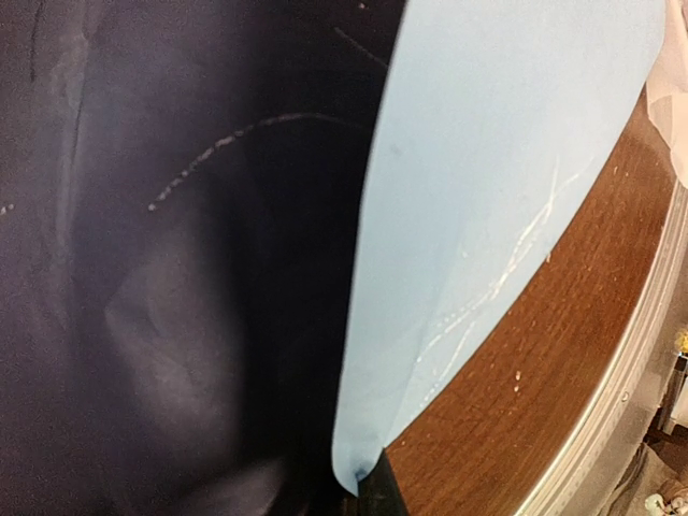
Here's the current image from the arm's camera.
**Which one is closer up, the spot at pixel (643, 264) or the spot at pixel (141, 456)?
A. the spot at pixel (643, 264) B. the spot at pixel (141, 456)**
B

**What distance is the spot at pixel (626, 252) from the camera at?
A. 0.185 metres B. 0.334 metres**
A

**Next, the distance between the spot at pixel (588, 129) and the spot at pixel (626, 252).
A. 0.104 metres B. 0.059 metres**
A

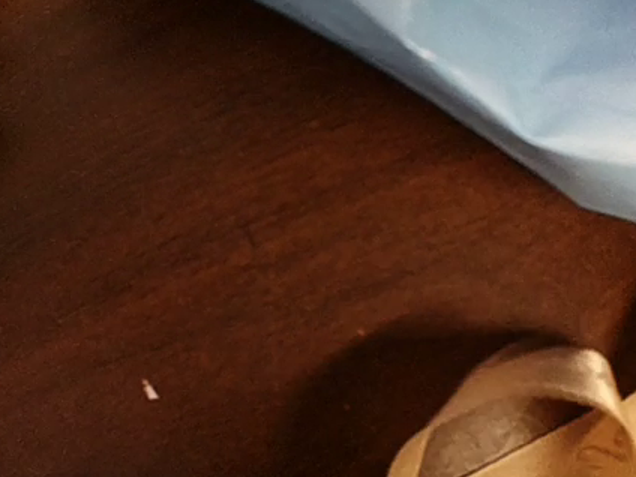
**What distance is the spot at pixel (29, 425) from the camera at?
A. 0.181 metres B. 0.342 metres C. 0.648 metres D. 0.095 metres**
D

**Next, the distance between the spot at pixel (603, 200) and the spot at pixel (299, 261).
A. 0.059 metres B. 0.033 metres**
A

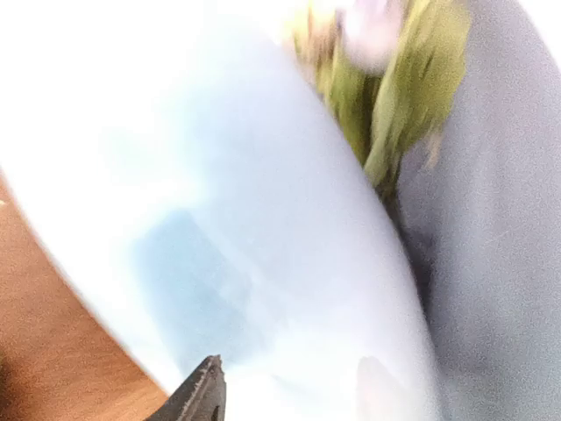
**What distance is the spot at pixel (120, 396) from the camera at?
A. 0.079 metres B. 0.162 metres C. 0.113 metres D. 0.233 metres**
C

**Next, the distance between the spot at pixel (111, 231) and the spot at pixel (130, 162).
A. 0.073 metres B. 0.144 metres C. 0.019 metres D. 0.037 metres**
D

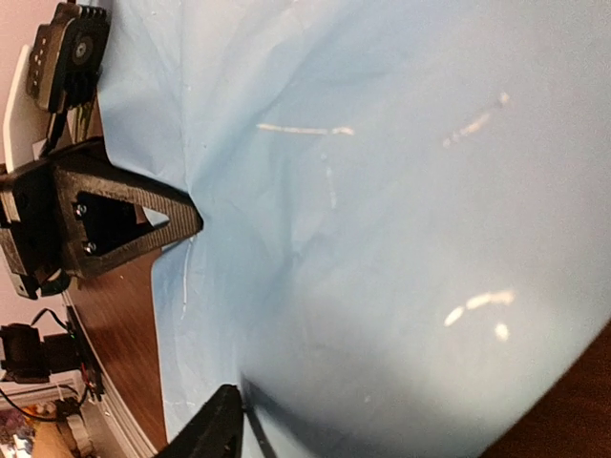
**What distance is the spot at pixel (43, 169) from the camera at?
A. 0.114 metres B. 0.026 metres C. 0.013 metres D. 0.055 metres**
A

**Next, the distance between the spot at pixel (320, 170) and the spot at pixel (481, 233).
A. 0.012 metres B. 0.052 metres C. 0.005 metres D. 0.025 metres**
B

